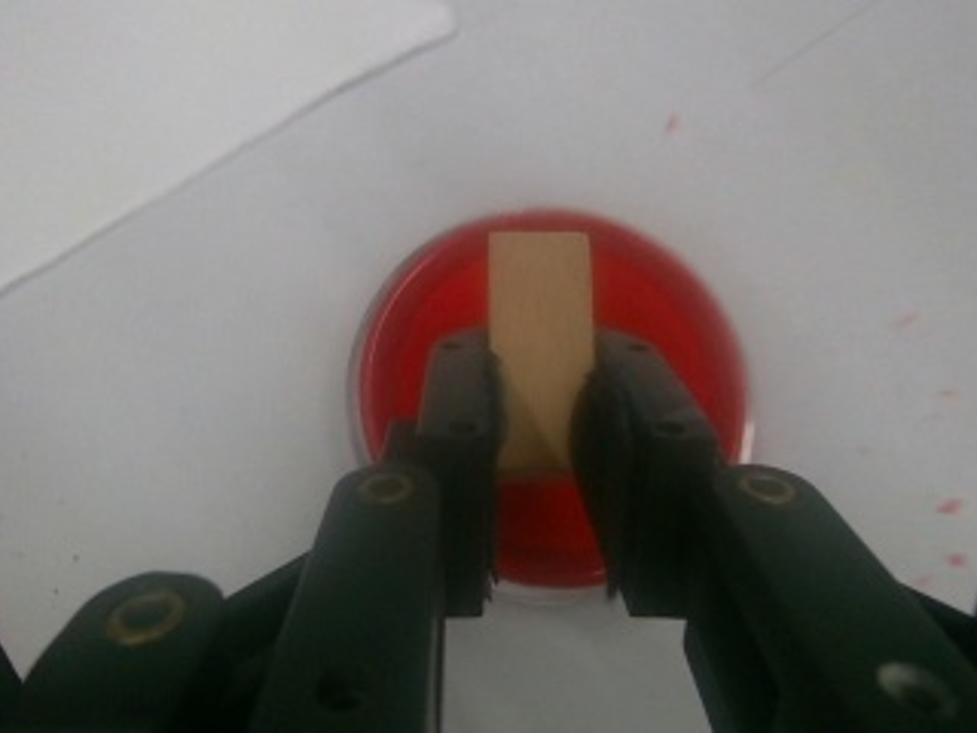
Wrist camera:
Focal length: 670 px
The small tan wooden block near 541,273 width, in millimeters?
14mm
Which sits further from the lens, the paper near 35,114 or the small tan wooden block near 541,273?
The more distant is the paper.
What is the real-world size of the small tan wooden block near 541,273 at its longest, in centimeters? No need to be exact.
It's 3cm long.
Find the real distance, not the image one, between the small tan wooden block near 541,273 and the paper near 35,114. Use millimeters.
Best guess: 138mm.
